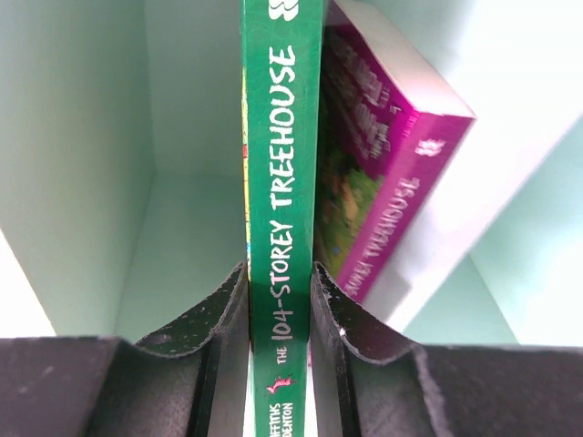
If the camera pans left, does the purple-and-green book near (386, 173) leave the frame later or earlier than whatever is at the centre right now?
1: earlier
2: later
Answer: 1
With only rightward moves allowed in the camera's view, which of the green book near (282, 164) or the purple-and-green book near (386, 173) should be moved to close the gap between them?
1: the purple-and-green book
2: the green book
Answer: 2
